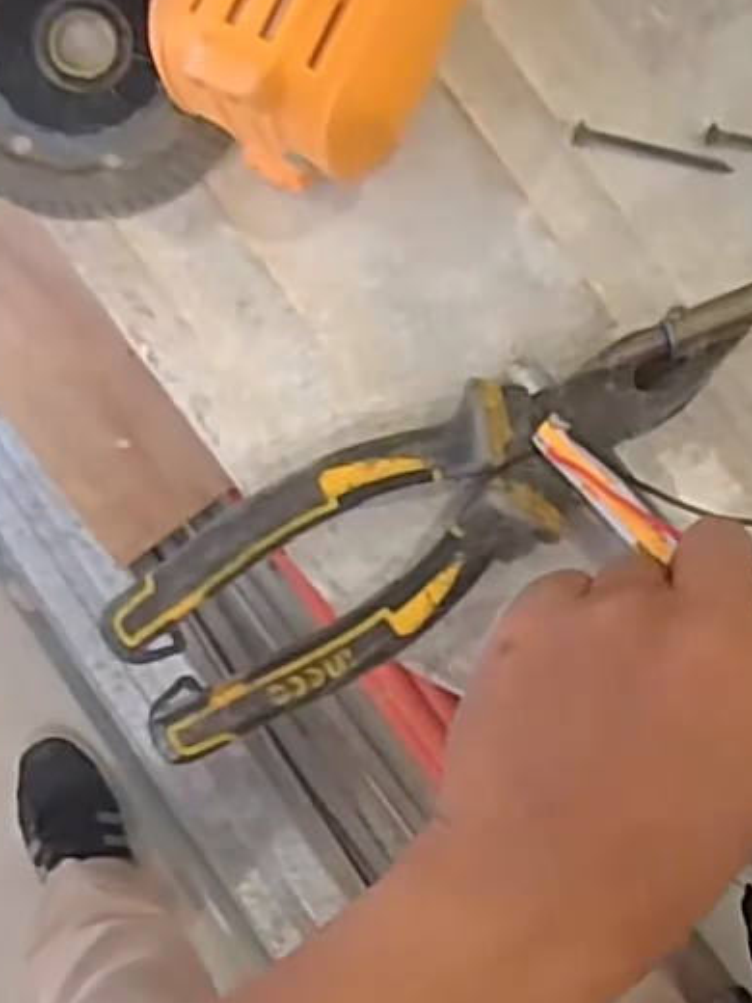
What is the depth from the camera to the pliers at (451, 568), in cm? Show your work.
Opposite edges: (116, 658), (741, 331)
Physical span parallel to the image plane: about 20.4 cm
Apparent span = sqrt((741 - 116)^2 + (658 - 331)^2) = 705 px
Focal length: about 1130 px
Distance = focal length * physical span / apparent span = 1130 * 20.4 / 705 = 32.7 cm
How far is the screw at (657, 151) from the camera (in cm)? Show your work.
Opposite edges: (570, 135), (732, 168)
Physical span parallel to the image plane: about 4.9 cm
Apparent span = sqrt((732 - 570)^2 + (168 - 135)^2) = 165 px
Distance = focal length * physical span / apparent span = 1130 * 4.9 / 165 = 33.6 cm
